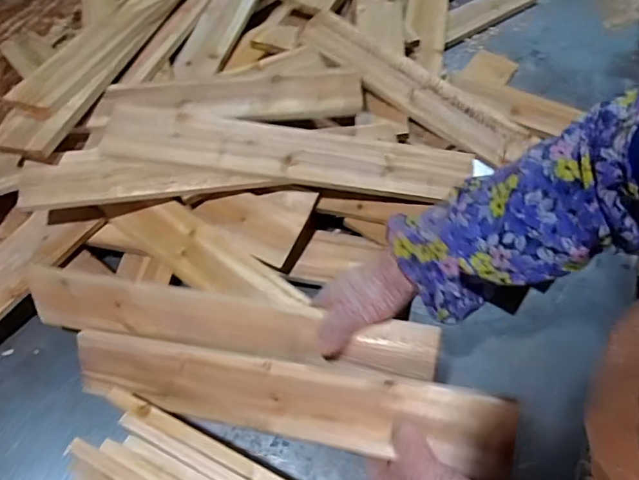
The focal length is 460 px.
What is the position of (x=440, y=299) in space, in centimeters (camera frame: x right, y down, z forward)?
(11.7, 5.7, 44.2)

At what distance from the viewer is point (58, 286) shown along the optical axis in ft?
1.813

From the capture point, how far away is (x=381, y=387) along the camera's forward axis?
0.447 m

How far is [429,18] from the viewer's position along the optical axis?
0.900 m

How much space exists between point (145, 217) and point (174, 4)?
16.89 inches

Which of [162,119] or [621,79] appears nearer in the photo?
[162,119]

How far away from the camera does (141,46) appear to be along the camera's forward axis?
0.771 metres

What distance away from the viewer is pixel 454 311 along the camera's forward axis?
442 mm

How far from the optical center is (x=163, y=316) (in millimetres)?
533

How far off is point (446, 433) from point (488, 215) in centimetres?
20.8

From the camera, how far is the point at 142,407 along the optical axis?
19.35 inches

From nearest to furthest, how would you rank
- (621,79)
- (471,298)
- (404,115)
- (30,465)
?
(471,298), (30,465), (404,115), (621,79)

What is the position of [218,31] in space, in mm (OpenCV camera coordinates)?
(-181, -375, 826)

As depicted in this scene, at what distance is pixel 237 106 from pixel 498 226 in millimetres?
410

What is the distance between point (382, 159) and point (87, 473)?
0.501 m

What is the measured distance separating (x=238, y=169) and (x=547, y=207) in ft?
1.253

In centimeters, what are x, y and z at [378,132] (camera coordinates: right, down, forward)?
(8.6, -15.6, 66.8)

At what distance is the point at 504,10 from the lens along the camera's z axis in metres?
1.006

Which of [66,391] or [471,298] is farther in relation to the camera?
[66,391]

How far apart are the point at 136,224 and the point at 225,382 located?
0.267 metres

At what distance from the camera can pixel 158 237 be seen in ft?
2.044

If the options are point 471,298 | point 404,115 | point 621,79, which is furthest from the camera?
point 621,79
